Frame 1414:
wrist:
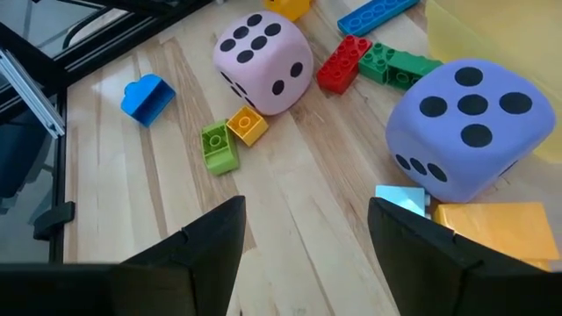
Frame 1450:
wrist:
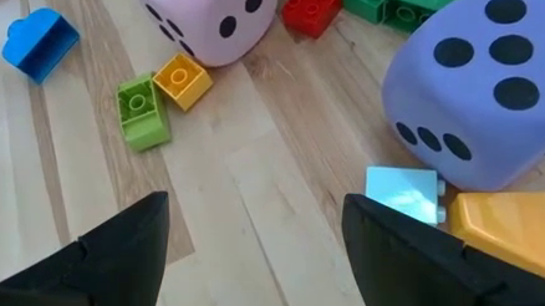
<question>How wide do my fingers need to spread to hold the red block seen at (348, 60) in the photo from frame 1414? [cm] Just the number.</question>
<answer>3.5</answer>
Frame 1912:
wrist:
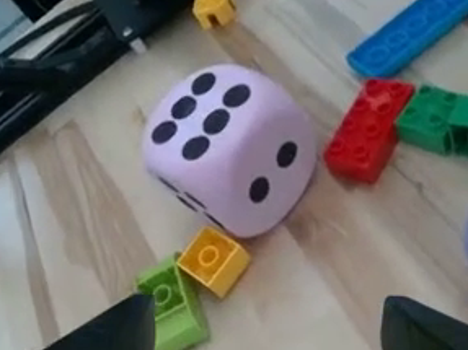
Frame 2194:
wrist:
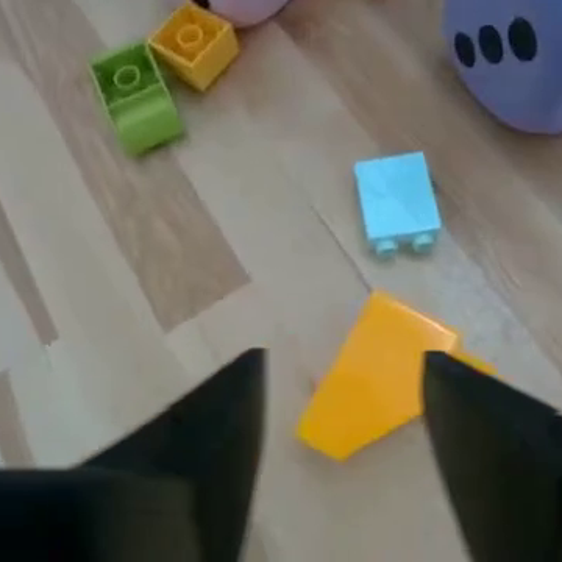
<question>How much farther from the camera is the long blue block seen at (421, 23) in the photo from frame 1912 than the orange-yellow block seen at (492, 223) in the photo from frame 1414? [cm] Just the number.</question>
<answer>16.0</answer>
